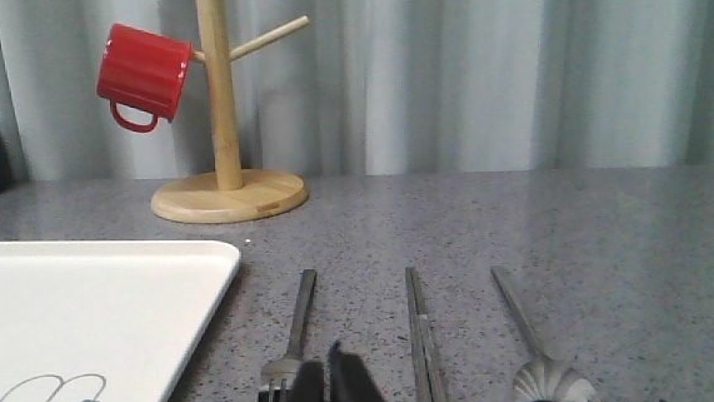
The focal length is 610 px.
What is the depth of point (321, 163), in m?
0.690
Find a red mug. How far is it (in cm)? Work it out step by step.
Position in the image: (144, 64)
Edges: (100, 70), (180, 92)
Span in pixels = √((180 − 100)² + (92 − 70)²) = 83 px
Real span ≈ 6.7 cm
Depth = focal length × real span ÷ span in pixels = 610 × 6.7 ÷ 83 = 49.2 cm
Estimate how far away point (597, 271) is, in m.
0.413
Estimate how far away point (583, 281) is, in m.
0.400
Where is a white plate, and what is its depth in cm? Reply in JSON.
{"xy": [58, 343], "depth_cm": 35.0}
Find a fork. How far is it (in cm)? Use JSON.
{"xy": [278, 375], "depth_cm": 30.0}
